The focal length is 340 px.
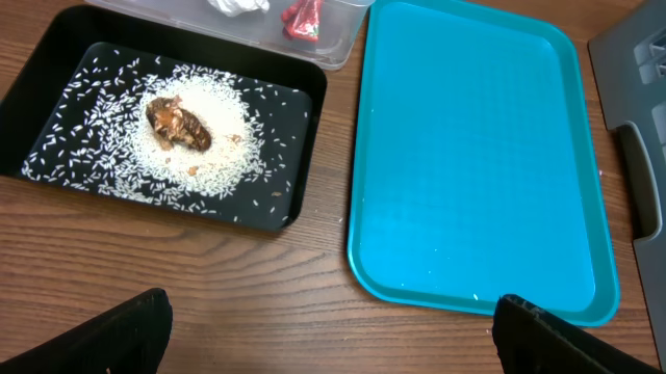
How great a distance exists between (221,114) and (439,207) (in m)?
0.256

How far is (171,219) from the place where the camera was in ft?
1.038

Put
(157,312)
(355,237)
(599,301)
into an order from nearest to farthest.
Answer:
(157,312)
(355,237)
(599,301)

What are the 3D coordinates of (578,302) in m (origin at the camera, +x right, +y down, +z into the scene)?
(0.266, 0.125, 0.365)

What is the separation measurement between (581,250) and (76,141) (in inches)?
21.62

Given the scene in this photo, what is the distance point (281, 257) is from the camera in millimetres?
324

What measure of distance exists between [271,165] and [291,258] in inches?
3.81

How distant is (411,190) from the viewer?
14.60 inches

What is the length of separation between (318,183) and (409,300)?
0.480ft

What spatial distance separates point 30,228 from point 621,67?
706mm

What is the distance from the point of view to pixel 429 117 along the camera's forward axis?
40.8 centimetres

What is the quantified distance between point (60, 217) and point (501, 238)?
43.6 cm

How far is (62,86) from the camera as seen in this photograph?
13.11 inches

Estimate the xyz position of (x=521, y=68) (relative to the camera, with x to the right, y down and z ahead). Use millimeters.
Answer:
(261, -167, 466)

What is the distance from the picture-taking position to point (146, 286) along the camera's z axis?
294 mm

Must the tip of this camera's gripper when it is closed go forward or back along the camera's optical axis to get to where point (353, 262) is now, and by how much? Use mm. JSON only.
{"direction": "forward", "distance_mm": 223}

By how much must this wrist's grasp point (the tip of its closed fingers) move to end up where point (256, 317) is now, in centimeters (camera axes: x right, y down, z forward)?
(-6.9, 8.2, 20.7)

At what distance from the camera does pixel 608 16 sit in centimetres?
54.4

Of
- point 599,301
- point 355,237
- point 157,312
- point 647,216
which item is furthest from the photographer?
point 647,216

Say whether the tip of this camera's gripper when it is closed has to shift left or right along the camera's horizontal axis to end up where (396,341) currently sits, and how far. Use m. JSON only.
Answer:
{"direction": "right", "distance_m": 0.060}

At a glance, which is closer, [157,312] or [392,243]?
[157,312]

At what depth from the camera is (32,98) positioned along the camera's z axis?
30.7 cm

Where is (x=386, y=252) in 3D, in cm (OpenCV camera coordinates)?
(5.3, 6.6, 34.2)

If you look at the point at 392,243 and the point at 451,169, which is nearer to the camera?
the point at 392,243

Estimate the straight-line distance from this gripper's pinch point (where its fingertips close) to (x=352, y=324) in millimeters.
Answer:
240

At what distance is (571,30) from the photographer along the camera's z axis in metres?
0.517

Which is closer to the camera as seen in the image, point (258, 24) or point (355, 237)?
point (355, 237)
